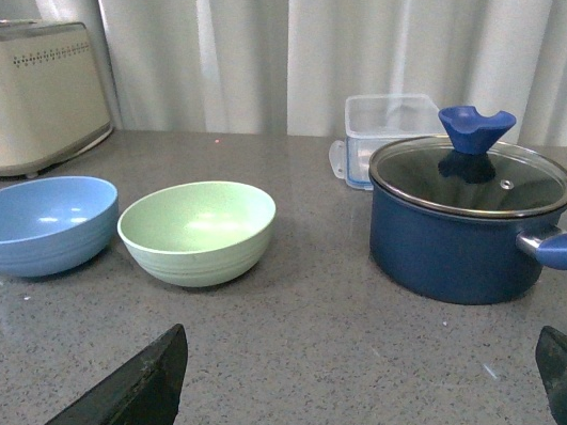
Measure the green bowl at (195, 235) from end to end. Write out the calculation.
Physical span ~ 12.4 cm
Edge pixels: (120, 234), (271, 234)
Span in the image = 271 - 120 = 151 px
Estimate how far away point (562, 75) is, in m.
0.672
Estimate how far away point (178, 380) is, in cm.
9.6
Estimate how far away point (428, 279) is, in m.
0.347
